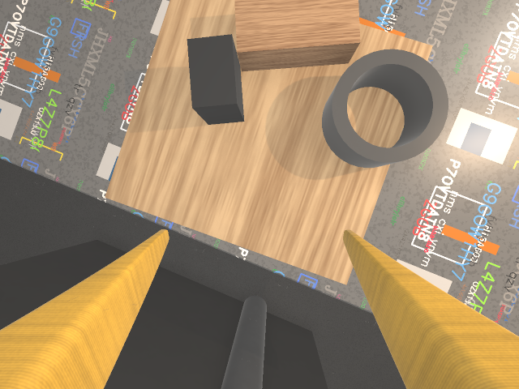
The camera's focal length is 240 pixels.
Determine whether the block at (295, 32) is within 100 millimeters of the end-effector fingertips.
no
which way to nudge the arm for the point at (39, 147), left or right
left
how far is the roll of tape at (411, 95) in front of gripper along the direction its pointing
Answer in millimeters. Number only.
147
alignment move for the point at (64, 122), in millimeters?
228 left; 34 up
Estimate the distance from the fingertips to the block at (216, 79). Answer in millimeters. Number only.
158
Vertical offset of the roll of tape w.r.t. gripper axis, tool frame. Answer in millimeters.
66 up
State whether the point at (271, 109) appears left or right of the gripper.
right
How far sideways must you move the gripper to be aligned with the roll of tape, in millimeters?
155 right
